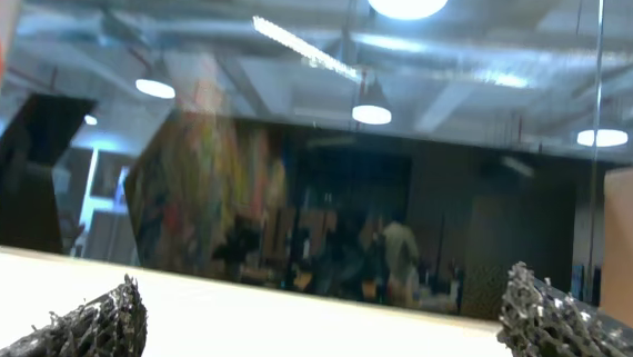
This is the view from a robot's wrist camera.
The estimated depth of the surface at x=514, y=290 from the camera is 9 centimetres.
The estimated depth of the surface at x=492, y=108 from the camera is 102 centimetres.
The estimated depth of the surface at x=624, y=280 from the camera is 70 centimetres.
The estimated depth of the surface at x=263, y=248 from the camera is 98 centimetres.
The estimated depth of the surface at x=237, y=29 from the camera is 112 centimetres.
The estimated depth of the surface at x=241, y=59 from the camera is 110 centimetres.
